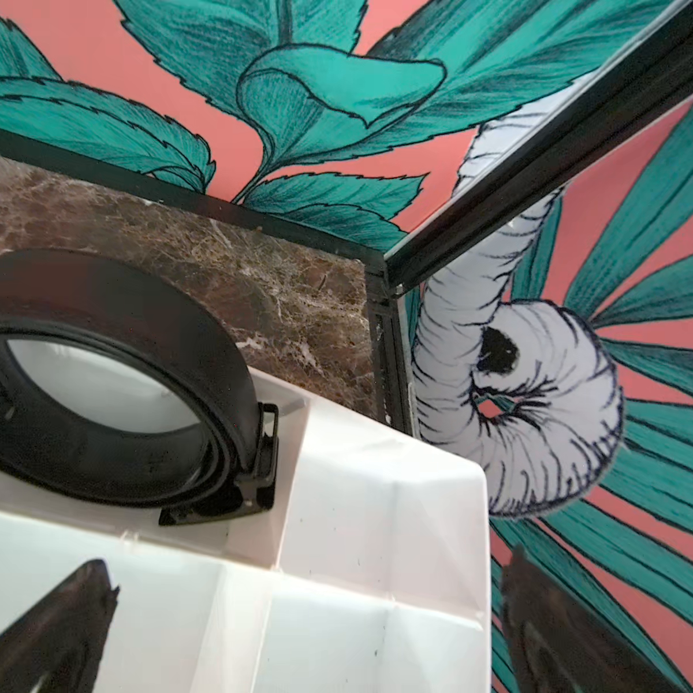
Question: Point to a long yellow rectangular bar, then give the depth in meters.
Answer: Not in the image.

Question: Point to the storage tray, then give the depth in meters.
Answer: (384, 498), 0.265 m

